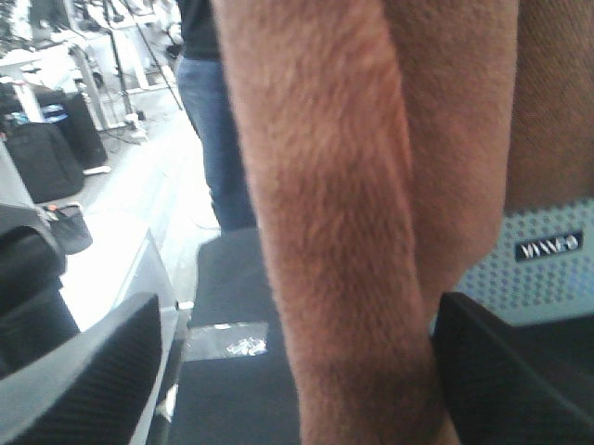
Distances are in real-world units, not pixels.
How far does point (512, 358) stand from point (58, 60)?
282.7cm

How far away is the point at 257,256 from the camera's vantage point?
0.611 m

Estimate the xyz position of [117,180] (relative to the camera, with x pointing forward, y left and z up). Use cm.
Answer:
(244.2, 94.0, 13.8)

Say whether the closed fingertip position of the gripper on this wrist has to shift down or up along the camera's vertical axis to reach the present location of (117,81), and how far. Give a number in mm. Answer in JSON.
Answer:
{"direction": "up", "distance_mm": 849}

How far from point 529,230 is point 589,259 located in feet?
0.219

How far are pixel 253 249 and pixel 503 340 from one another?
543mm

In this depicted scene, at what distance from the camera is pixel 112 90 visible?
3.028 meters

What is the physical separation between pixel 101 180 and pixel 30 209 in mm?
2221

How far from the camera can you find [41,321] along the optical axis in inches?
16.44

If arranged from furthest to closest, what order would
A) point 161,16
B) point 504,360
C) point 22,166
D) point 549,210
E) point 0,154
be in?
1. point 161,16
2. point 22,166
3. point 0,154
4. point 549,210
5. point 504,360

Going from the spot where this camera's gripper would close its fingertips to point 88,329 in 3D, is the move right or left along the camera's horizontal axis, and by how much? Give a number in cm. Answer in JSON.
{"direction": "left", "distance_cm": 4.2}

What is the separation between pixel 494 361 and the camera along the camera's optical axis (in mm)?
90

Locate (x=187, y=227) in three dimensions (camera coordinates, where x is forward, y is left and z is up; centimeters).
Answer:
(191.5, 45.4, -8.7)

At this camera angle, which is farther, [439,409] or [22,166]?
[22,166]

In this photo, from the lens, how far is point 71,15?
262.3cm

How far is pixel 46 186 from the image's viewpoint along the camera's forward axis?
2.236 m

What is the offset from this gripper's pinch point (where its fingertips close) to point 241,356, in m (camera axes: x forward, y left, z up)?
(0.352, 0.056, -0.121)

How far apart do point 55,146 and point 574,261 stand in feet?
7.462

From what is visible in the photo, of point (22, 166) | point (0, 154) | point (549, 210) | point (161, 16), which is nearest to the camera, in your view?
point (549, 210)

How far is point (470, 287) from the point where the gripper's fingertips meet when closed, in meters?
0.325

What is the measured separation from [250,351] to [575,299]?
1.011 ft

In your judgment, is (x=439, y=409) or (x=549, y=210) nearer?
(x=439, y=409)

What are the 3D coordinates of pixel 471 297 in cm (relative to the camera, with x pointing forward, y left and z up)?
(41.1, -15.3, -8.0)

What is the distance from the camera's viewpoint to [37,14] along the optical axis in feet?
7.721

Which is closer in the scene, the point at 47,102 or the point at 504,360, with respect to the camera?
the point at 504,360

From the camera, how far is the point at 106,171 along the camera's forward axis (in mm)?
2565

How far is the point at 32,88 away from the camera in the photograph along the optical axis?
2.309m
